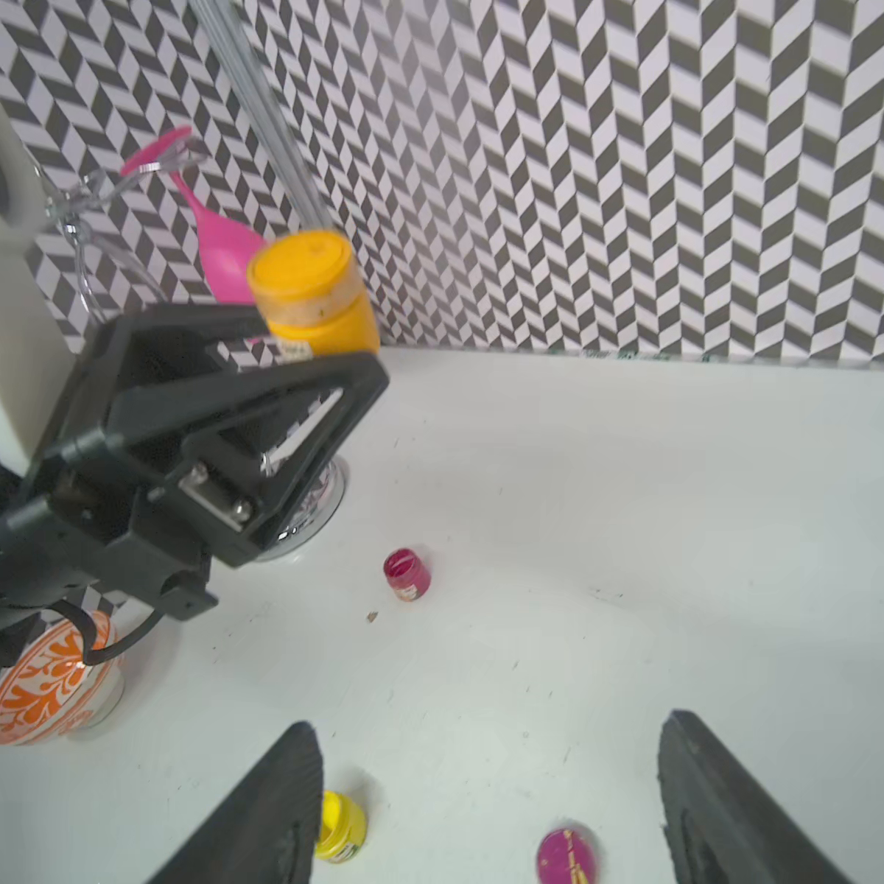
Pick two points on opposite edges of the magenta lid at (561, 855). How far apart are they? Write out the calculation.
Physical size ≈ 3.2 cm
Opposite edges: (536, 855), (595, 855)
Size in pixels = 595 - 536 = 59 px
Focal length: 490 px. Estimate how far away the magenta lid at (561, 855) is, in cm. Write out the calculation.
Depth = focal length * physical size / size in pixels = 490 * 3.2 / 59 = 26.6 cm
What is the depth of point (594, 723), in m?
0.320
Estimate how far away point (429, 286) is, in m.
0.698
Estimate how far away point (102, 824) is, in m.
0.375
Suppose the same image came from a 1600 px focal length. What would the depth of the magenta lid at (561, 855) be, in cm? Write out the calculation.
Depth = focal length * physical size / size in pixels = 1600 * 3.2 / 59 = 86.8 cm
